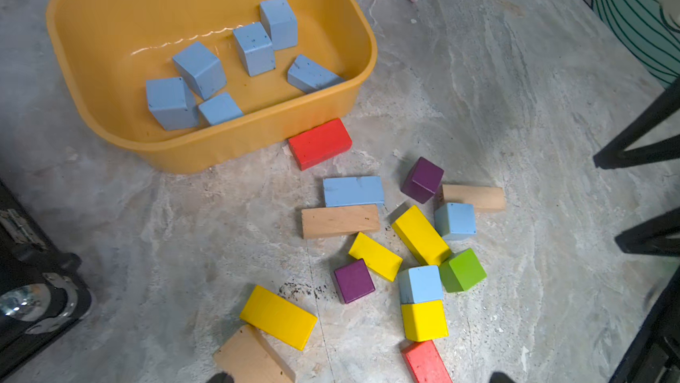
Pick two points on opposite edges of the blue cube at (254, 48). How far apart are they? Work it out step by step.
True size ≈ 3.5 cm
Edges: (238, 54), (272, 43)
Apparent size = √((272 − 238)² + (54 − 43)²) = 36 px
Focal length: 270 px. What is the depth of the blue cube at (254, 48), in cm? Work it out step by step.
Depth = focal length × true size ÷ apparent size = 270 × 3.5 ÷ 36 = 26.2 cm
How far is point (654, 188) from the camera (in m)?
0.38
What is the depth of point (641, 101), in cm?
42.1
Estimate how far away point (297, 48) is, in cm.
31.4
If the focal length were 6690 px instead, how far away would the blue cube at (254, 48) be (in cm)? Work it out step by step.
Depth = focal length × true size ÷ apparent size = 6690 × 3.5 ÷ 36 = 650.4 cm
